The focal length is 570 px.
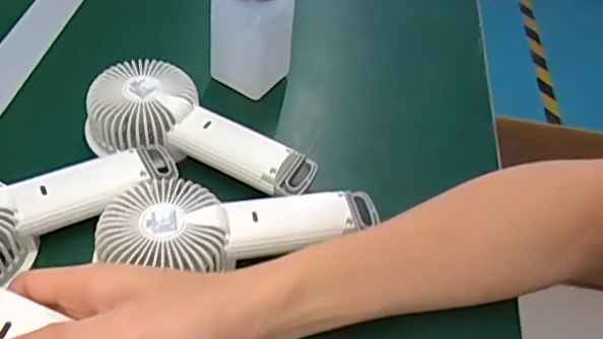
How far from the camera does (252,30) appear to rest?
0.442 metres

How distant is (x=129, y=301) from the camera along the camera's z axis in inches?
10.76

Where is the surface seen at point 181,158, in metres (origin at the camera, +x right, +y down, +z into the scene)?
(-0.088, -0.008, 0.421)

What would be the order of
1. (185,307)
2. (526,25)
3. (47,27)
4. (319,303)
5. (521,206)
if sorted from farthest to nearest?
1. (526,25)
2. (47,27)
3. (521,206)
4. (319,303)
5. (185,307)

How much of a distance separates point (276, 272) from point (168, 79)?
7.80 inches

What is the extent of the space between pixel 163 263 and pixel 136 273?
0.036 meters

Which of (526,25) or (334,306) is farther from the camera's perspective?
(526,25)

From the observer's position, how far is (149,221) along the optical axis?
344 mm

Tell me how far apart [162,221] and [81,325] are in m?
0.093

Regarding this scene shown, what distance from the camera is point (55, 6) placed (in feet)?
1.823

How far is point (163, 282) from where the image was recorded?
0.291 m

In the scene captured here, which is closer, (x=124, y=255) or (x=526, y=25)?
(x=124, y=255)

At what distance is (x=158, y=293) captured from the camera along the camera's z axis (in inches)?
11.07

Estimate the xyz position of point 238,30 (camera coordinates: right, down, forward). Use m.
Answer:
(-0.049, -0.108, 0.446)

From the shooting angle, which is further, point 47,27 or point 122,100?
point 47,27

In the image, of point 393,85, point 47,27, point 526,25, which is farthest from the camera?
point 526,25

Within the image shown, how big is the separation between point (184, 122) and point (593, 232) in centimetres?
28.0

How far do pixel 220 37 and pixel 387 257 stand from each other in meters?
0.231

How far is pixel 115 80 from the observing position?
0.418m

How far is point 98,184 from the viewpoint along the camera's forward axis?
0.375 metres

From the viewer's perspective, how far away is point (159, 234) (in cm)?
34.0

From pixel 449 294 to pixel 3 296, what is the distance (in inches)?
9.65

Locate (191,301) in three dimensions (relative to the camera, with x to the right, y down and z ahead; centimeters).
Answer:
(-5.4, 6.5, 28.3)
